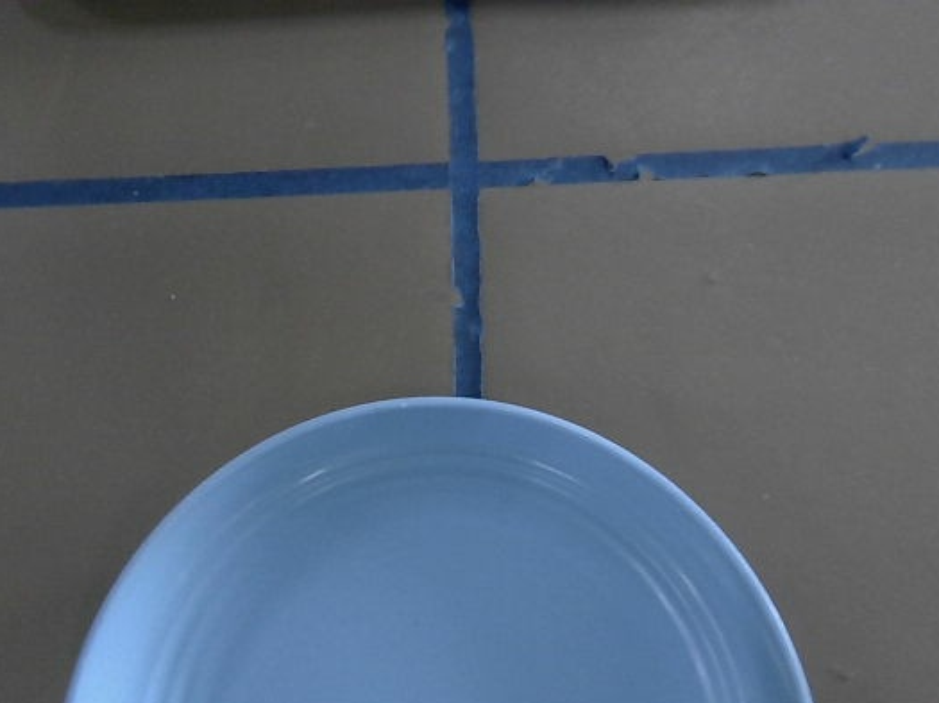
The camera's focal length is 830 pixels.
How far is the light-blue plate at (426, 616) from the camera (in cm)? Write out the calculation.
Actual size: about 19.2 cm
Edge pixels: (93, 628), (784, 628)
Apparent size = 784 - 93 = 691 px
Depth = focal length * actual size / apparent size = 830 * 19.2 / 691 = 23.1 cm
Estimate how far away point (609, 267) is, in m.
0.269
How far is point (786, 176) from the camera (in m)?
0.272
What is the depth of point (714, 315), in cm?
26.4
